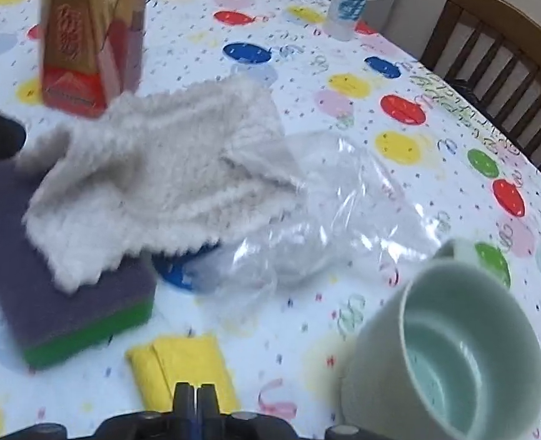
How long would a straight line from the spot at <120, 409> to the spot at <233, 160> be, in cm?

~17.0 centimeters

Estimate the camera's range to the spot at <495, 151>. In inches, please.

~17.5 inches

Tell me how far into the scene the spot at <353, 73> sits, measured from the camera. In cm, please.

~44.6 centimeters

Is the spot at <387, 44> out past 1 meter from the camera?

no

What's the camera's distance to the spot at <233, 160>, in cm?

~29.9 centimeters

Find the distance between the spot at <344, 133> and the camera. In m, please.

~0.373 meters

